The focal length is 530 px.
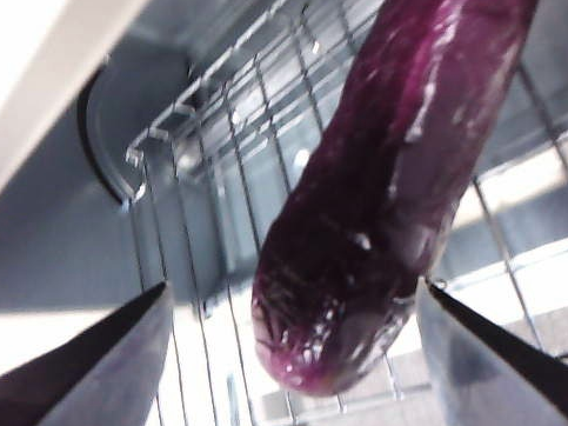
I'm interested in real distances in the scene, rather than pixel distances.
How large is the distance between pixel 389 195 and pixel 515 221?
101 mm

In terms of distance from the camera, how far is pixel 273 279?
14.0 cm

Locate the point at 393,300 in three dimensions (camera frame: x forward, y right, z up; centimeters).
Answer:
(13.4, 2.8, -2.2)

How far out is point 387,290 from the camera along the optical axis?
132 millimetres

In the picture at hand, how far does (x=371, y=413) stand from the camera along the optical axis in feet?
0.87

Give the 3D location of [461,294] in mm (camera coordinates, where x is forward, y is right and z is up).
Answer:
(227, 76, -35)

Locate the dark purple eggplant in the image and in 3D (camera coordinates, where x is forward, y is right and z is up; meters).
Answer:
(407, 147), at (0.130, 0.031, 0.016)

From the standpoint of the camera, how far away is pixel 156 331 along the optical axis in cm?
11.8

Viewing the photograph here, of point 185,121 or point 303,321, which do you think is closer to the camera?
point 303,321

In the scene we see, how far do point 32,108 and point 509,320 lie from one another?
0.19 metres

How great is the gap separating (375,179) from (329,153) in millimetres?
16

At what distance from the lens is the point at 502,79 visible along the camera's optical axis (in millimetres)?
133

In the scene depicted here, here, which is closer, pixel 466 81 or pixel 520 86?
pixel 466 81

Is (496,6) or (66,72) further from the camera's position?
(496,6)

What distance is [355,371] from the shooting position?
136mm

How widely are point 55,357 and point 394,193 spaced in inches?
3.20

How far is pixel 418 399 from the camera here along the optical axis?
24.6cm

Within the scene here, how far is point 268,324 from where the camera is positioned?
0.14 metres
